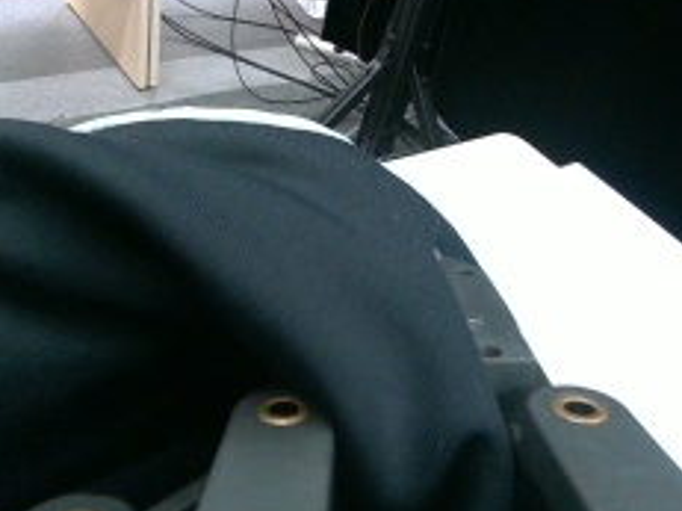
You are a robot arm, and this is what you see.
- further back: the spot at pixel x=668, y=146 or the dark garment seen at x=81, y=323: The spot at pixel x=668, y=146
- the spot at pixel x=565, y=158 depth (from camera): 1.42 m
